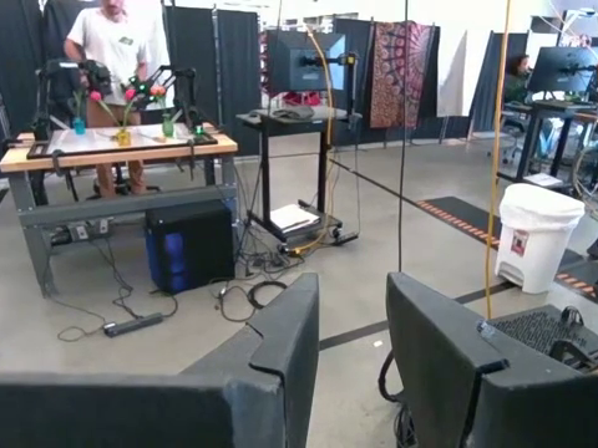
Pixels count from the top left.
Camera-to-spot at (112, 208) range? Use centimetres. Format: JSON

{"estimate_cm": 236}

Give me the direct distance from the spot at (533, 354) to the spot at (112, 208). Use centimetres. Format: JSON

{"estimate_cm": 255}

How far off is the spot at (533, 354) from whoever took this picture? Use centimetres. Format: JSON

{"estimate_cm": 6}

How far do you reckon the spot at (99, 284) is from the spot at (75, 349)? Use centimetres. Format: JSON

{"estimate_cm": 59}

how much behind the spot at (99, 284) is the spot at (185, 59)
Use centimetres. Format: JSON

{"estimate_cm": 158}

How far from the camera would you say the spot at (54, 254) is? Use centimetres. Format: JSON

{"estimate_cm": 257}

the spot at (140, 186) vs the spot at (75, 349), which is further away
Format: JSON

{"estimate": "spot at (140, 186)"}

